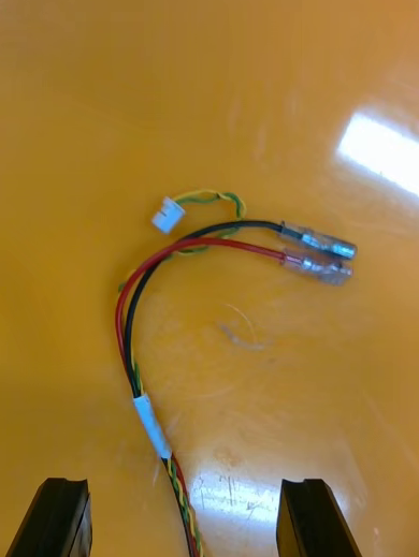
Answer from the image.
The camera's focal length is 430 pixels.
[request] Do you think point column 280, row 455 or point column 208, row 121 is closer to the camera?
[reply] Point column 208, row 121
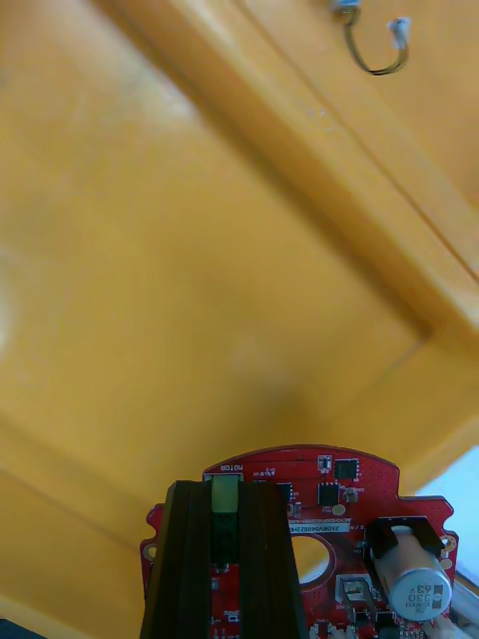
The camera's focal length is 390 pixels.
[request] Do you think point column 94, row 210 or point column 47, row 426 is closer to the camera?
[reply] Point column 94, row 210
